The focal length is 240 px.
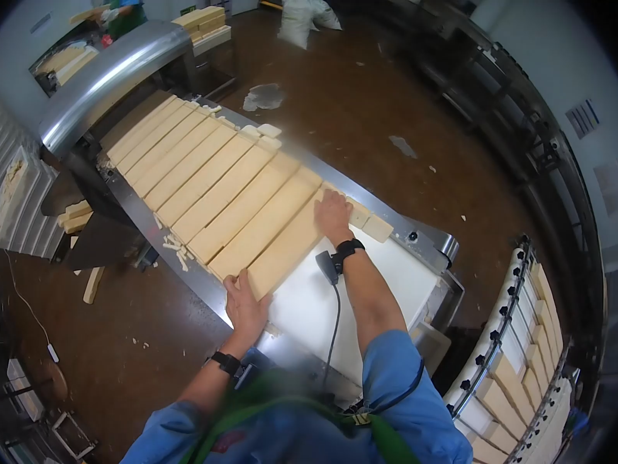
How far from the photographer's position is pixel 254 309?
48.5 cm

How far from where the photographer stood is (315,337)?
538mm

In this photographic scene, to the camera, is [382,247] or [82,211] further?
[82,211]

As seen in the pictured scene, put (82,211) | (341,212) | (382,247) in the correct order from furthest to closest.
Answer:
1. (82,211)
2. (382,247)
3. (341,212)

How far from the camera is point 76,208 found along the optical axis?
3.177ft

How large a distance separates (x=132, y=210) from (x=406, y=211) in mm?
1845

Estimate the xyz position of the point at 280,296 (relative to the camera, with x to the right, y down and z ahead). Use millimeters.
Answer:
(-71, 165, 590)

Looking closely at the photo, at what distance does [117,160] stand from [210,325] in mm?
1201

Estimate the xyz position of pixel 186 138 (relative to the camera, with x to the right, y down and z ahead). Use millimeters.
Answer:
(-402, -315, 671)

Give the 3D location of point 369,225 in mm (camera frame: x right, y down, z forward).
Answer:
(168, -19, 648)

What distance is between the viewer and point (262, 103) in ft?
6.613

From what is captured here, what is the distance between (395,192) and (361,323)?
1.672 metres

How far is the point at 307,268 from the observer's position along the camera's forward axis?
1.940 ft

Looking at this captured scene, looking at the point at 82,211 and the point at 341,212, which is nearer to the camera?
the point at 341,212

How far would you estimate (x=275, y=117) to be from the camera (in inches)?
74.98

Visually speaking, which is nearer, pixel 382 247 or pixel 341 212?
pixel 341 212

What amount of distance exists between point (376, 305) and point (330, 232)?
0.204 meters

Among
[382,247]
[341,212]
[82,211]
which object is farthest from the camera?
[82,211]

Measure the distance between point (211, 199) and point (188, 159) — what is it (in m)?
0.181

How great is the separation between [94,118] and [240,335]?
0.847m

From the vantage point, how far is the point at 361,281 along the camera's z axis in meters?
0.410

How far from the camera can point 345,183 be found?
0.692 meters

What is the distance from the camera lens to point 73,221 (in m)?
0.930
